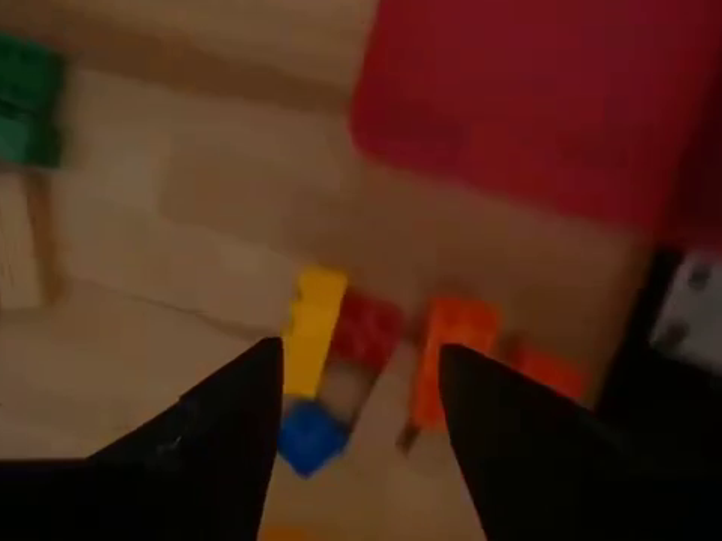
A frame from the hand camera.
the point at (145, 72) z-depth	255 mm
the point at (100, 45) z distance from camera	251 mm
direct distance the point at (634, 326)–the point at (59, 293)	323 mm
the point at (703, 248) ↔ the point at (100, 45) distance	330 mm
the point at (513, 27) z-depth	263 mm
